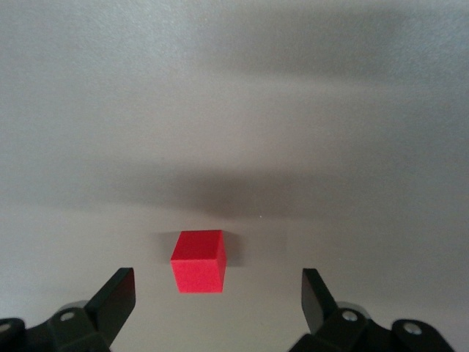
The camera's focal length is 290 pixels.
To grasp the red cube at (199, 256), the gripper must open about 4.3 centimeters.
